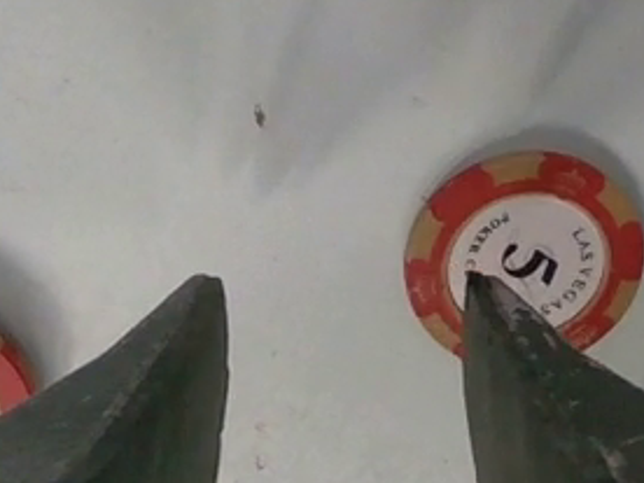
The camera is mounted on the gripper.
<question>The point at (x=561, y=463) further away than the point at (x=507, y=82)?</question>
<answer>nope</answer>
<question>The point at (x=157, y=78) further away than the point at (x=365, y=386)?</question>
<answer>nope</answer>
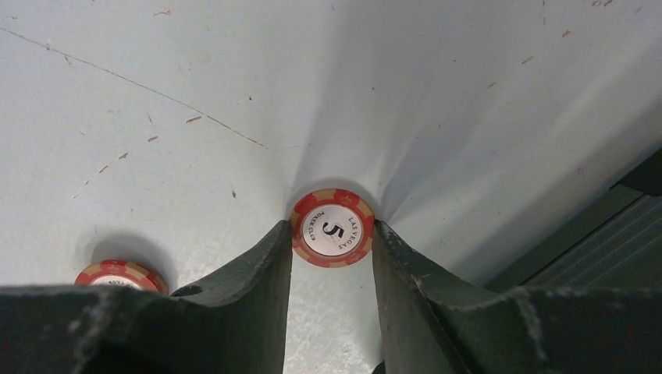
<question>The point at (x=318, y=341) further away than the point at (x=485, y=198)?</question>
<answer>yep</answer>
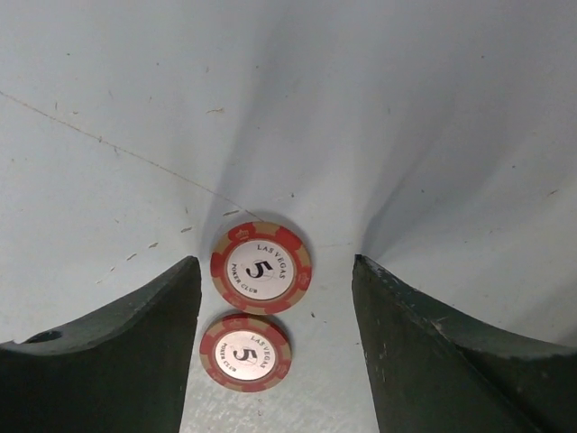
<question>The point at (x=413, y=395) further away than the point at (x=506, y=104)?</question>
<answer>nope</answer>
